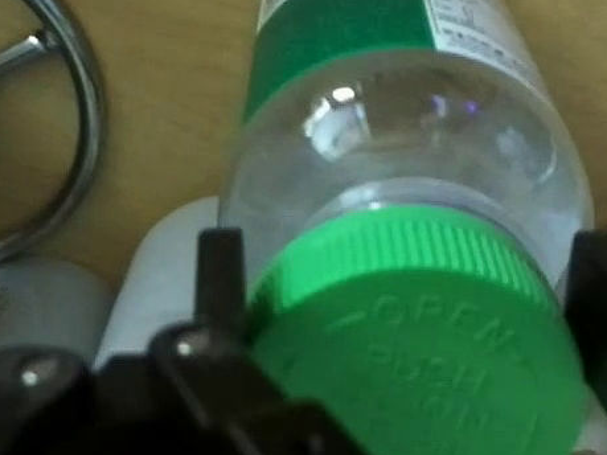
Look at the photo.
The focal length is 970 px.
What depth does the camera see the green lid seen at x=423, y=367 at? approximately 15.9cm
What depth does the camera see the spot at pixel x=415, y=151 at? approximately 18.1cm
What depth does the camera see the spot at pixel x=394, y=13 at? approximately 21.3cm
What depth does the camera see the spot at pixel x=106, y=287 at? approximately 35.8cm
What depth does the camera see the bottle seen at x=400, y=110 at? approximately 18.7cm
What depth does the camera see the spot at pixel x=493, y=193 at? approximately 17.9cm
